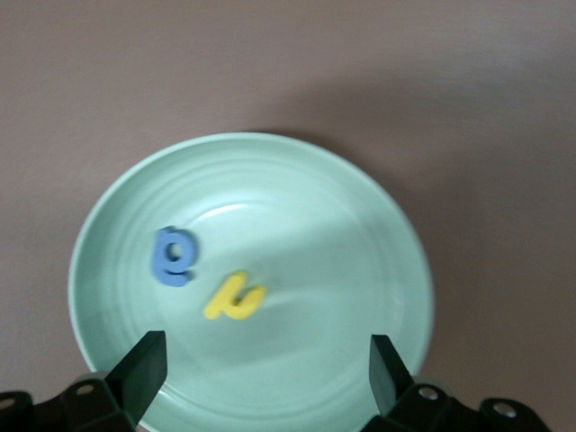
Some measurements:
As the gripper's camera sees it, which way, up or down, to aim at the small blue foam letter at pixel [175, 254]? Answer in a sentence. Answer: Move the hand up.
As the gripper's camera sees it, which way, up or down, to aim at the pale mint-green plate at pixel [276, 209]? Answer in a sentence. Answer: Move the hand up.
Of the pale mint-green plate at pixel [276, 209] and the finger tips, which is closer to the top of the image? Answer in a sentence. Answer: The pale mint-green plate at pixel [276, 209] is closer to the top edge than the finger tips.
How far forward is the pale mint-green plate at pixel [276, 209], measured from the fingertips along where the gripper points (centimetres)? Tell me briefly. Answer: Approx. 4.1 cm.
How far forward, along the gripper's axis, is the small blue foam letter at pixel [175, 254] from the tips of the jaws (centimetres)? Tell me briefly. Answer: Roughly 4.6 cm ahead of the tips.
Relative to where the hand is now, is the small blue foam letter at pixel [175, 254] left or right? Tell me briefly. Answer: Left, judging by the image.
